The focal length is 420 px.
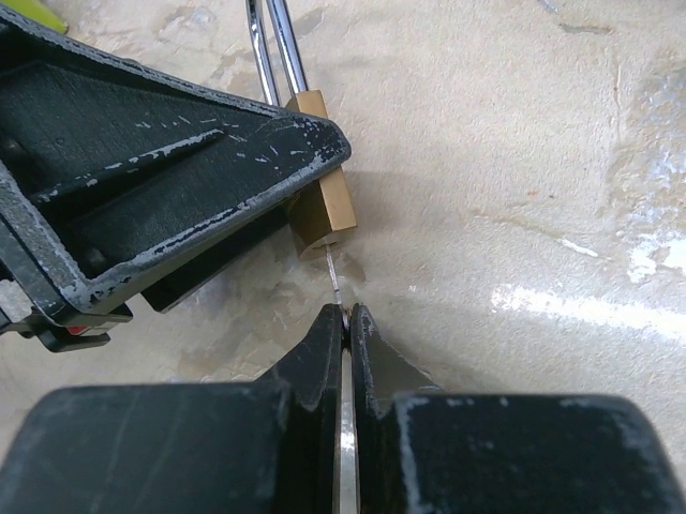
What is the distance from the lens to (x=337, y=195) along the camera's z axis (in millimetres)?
128

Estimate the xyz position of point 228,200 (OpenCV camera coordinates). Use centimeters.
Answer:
(-3.2, -1.6, 10.9)

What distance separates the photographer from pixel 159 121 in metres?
0.106

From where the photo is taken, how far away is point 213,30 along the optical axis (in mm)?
241

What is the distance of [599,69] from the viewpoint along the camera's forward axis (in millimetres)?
152

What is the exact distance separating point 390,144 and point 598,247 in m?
0.089

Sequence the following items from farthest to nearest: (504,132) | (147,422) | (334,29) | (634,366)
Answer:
1. (334,29)
2. (504,132)
3. (634,366)
4. (147,422)

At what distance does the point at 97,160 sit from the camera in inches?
3.92

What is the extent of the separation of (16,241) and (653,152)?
177 mm

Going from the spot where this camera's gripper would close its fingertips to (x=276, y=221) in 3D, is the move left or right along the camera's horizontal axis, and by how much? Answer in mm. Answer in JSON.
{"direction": "left", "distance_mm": 30}

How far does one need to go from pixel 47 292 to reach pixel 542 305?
13.8 centimetres

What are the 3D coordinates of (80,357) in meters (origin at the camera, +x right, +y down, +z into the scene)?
(-0.146, 0.051, 0.225)

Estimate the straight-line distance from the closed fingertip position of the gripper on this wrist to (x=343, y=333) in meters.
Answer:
0.031

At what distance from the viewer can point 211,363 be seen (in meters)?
0.190

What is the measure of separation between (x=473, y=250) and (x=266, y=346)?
0.310 ft

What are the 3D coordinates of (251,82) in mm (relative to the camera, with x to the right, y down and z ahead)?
(-52, -95, 220)

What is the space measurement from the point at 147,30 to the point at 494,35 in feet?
0.721

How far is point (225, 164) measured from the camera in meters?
0.110

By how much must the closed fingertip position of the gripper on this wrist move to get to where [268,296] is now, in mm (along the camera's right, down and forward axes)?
(-35, -4, 37)

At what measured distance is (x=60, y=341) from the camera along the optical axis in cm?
10.4

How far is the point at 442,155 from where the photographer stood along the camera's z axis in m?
0.168

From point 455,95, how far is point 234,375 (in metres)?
0.151

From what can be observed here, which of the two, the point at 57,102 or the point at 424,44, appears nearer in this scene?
the point at 57,102

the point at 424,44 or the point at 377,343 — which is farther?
the point at 424,44

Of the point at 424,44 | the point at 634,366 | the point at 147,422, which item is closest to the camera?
the point at 147,422

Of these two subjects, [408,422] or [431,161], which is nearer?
[408,422]

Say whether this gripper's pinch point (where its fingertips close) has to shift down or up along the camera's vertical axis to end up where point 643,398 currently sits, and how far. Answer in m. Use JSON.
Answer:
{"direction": "down", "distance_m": 0.023}
